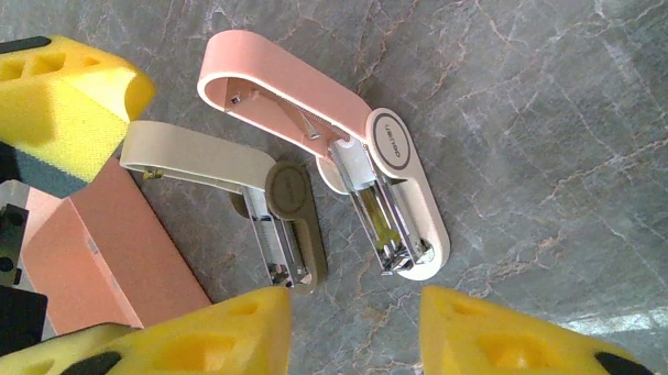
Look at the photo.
Please report the distance between the fingertips and the stapler located at [356, 156]. Use inches.
Answer: 2.7 in
